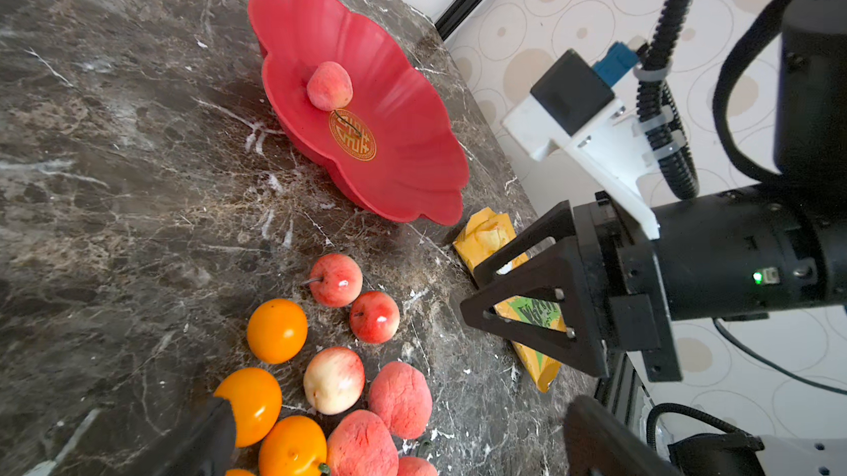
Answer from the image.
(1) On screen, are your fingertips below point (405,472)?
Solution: No.
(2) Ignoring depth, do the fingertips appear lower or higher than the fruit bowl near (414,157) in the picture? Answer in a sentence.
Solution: The fingertips are lower in the picture.
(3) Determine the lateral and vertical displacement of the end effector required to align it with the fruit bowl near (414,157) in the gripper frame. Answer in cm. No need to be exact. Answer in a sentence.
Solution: Move the gripper 2 centimeters to the right and 3 centimeters down.
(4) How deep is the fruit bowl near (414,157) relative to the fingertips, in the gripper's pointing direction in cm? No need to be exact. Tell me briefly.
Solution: 33 centimeters or so.
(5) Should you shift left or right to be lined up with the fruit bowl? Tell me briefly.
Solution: Right, that's it.
